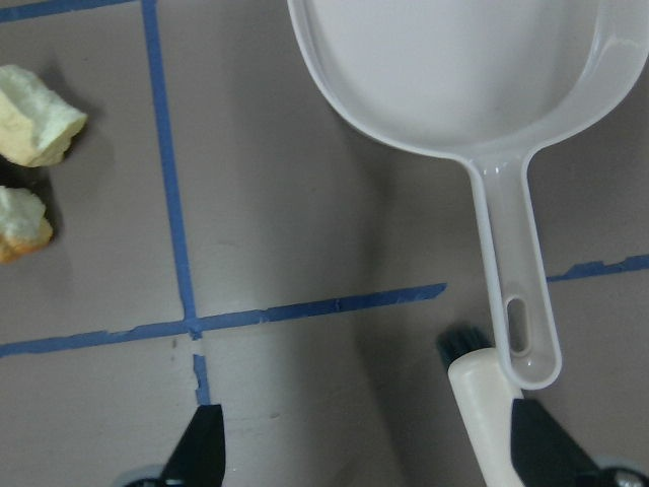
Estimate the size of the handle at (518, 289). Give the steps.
Real size ≈ 12.6 cm
Endpoints: (499, 159), (534, 389)
Size in pixels = √((534 - 499)² + (389 - 159)²) = 233 px
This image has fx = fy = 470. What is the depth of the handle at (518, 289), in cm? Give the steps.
Depth = focal length × real size / size in pixels = 470 × 12.6 / 233 = 25.4 cm
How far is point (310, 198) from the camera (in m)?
0.33
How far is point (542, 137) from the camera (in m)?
0.29
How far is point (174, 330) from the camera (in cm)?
34.1
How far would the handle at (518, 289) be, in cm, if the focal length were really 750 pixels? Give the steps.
Depth = focal length × real size / size in pixels = 750 × 12.6 / 233 = 40.6 cm
